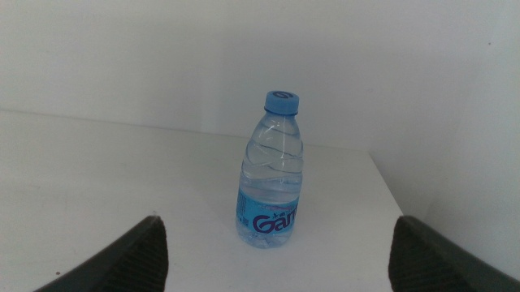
- In this image, is the bottle located at column 270, row 186 narrower than 30 mm? Write 1 for yes and 0 for no.
- 0
- Before I go further, how long is the bottle located at column 270, row 186 (millimeters)?
- I'd put the bottle located at column 270, row 186 at 164 mm.
